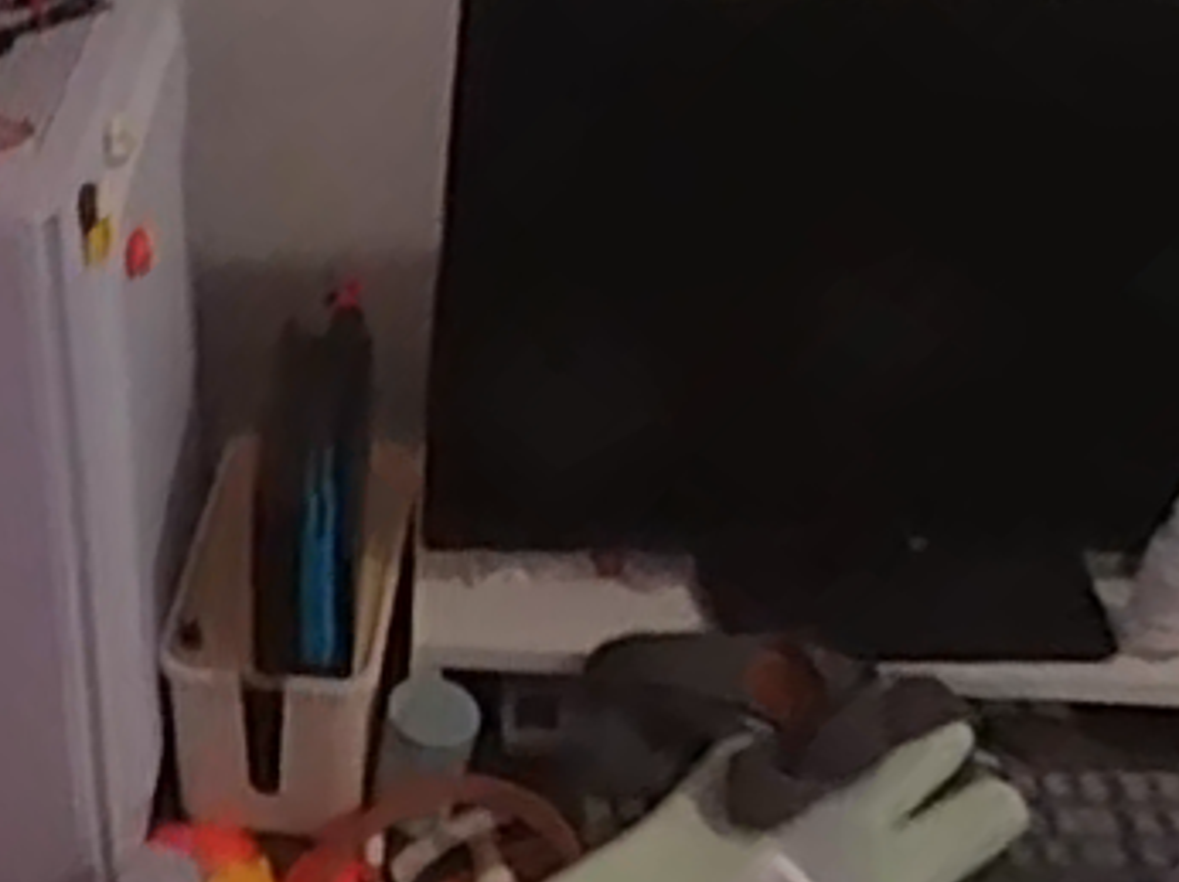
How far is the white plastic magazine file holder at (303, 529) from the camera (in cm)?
108.8
